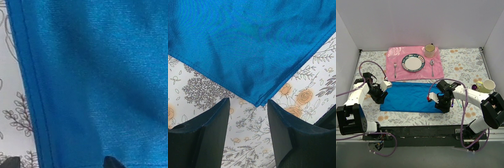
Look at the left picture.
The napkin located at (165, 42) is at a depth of 5.2 inches.
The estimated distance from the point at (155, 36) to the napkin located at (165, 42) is 0.2 inches.
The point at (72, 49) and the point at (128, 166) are 2.6 inches apart.
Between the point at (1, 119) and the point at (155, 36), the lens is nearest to the point at (155, 36).
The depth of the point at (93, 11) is 5.1 inches.
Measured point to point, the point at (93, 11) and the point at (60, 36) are 0.7 inches apart.
